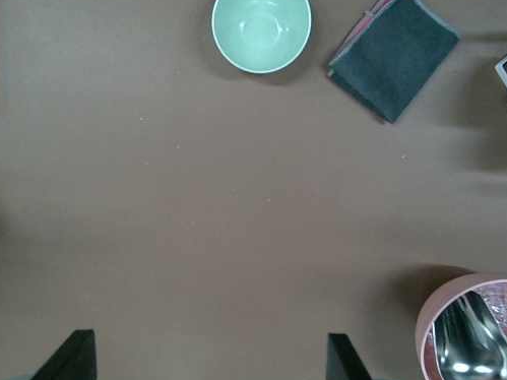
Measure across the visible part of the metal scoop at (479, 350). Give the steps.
True span: about 10.1 cm
Endpoints: (440, 374), (504, 336)
Span in pixels = sqrt((504 - 440)^2 + (374 - 336)^2) = 74 px
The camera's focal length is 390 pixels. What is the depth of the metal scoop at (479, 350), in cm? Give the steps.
Depth = focal length * true span / span in pixels = 390 * 10.1 / 74 = 53.2 cm
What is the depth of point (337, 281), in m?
0.594
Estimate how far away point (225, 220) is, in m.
0.583
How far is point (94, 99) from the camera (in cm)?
55.6
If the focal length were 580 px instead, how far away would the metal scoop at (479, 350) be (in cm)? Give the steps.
Depth = focal length * true span / span in pixels = 580 * 10.1 / 74 = 79.2 cm
